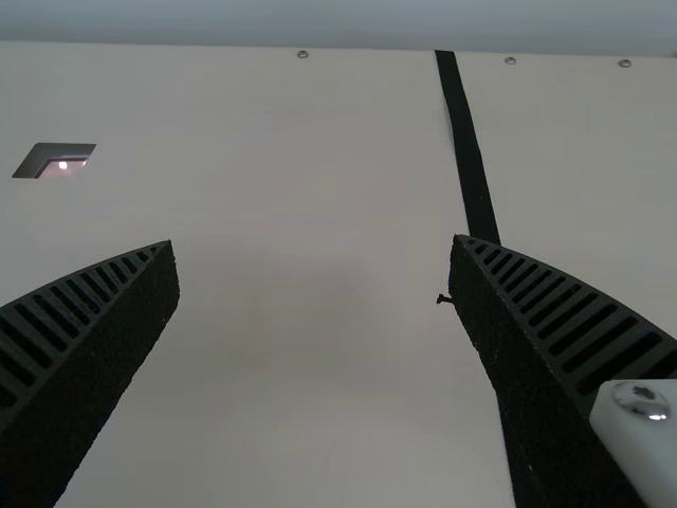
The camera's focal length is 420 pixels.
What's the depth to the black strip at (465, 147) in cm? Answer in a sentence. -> The z-distance from the camera to the black strip at (465, 147) is 40.6 cm.
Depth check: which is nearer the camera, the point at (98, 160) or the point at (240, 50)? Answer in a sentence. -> Comparing the point at (98, 160) and the point at (240, 50), the smaller distance from the camera belongs to the point at (98, 160).
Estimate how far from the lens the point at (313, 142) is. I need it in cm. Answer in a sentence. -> The point at (313, 142) has a depth from the camera of 41.1 cm.
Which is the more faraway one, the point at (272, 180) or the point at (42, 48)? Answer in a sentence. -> Comparing how far the point at (272, 180) and the point at (42, 48) are from the camera, the farther is the point at (42, 48).
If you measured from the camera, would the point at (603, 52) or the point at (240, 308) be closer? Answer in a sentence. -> Comparing how far the point at (603, 52) and the point at (240, 308) are from the camera, the nearer is the point at (240, 308).
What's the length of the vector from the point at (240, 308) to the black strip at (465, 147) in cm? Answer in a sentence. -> The Euclidean distance from the point at (240, 308) to the black strip at (465, 147) measures 26.4 cm.
